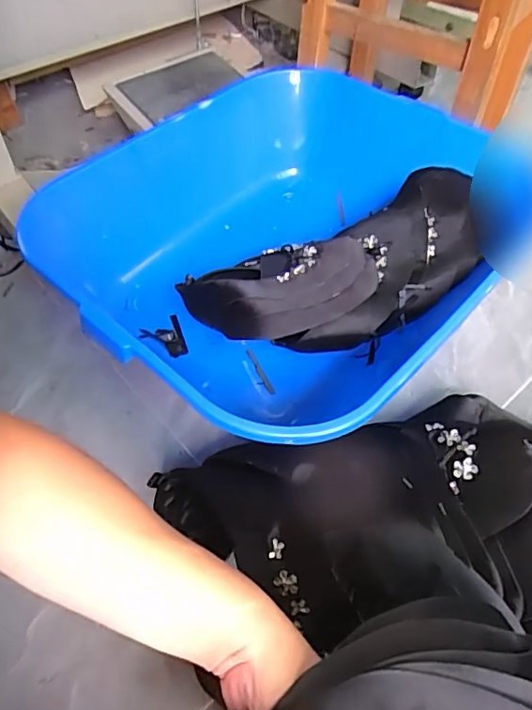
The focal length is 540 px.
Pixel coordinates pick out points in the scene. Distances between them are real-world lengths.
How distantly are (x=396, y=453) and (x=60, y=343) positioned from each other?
48.1 cm

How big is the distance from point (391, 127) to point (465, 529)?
2.210ft

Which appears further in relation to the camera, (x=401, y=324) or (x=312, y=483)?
(x=401, y=324)

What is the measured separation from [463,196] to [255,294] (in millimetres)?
308

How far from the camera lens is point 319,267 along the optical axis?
28.47 inches

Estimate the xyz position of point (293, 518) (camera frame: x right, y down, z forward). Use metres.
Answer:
(0.023, 0.145, 0.488)

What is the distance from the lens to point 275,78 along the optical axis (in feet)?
2.783

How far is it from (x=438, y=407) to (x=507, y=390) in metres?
0.128

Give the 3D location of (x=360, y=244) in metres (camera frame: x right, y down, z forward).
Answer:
(0.128, -0.153, 0.741)

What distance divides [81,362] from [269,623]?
507mm

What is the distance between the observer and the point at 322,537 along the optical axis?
1.545 ft

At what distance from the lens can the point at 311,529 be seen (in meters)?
0.477

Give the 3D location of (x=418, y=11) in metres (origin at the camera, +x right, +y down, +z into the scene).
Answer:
(0.320, -0.732, 1.137)

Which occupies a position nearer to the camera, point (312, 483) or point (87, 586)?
point (87, 586)

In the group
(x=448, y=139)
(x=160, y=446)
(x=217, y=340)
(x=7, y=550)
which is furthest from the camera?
(x=448, y=139)

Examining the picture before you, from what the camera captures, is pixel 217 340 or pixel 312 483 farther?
pixel 217 340

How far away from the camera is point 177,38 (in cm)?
105.2

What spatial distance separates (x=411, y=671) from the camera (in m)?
0.273

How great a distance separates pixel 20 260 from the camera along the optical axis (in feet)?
2.691

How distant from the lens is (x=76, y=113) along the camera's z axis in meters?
1.064

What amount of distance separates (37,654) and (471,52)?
0.880 m

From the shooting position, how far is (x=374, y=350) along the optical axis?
2.386ft

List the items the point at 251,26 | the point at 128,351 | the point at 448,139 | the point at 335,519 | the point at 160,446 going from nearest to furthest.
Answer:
the point at 335,519 < the point at 128,351 < the point at 160,446 < the point at 448,139 < the point at 251,26
